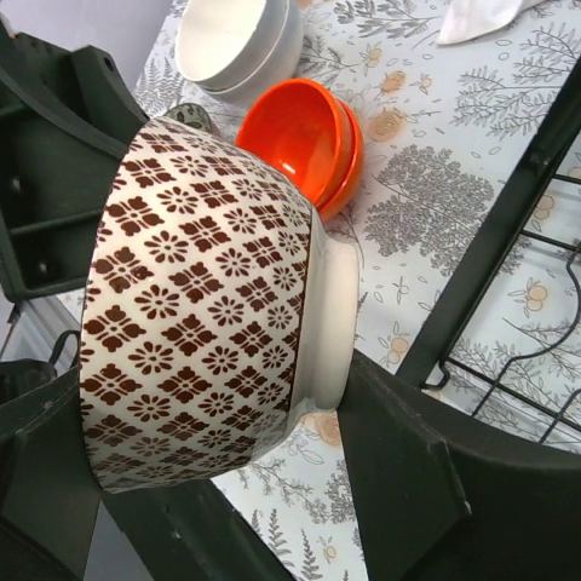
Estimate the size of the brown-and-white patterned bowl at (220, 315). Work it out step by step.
Physical span: about 8.8 cm
Edges: (199, 477), (240, 150)
Span in pixels = sqrt((240 - 199)^2 + (477 - 150)^2) = 330 px
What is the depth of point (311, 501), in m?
0.368
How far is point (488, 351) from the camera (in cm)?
30.8
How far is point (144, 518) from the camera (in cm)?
48.4
